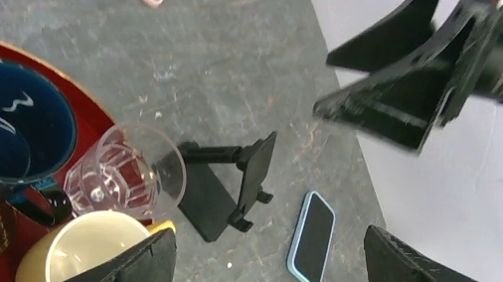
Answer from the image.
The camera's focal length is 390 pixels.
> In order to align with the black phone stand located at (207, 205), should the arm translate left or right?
Left.
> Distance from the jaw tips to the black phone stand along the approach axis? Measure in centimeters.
About 20.8 cm.
